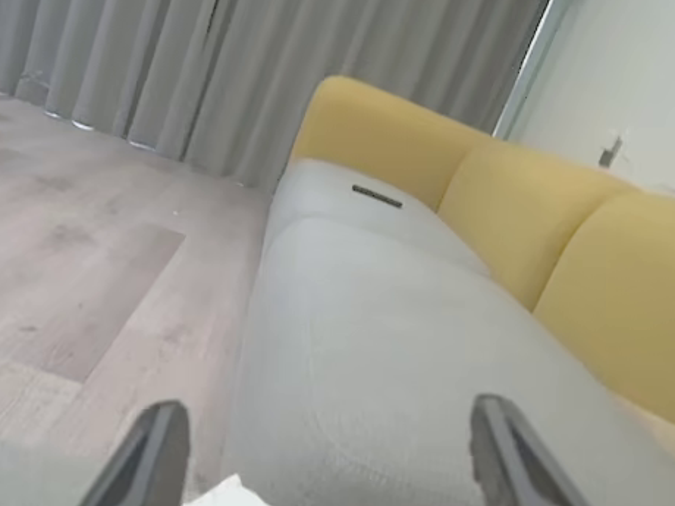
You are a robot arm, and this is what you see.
From where the picture was taken, point (x=345, y=100) is about 2.94m away.
The distance of point (x=187, y=382) from point (x=44, y=0) is about 2.83m.
The camera is separated from point (x=521, y=43) by 3.74m.
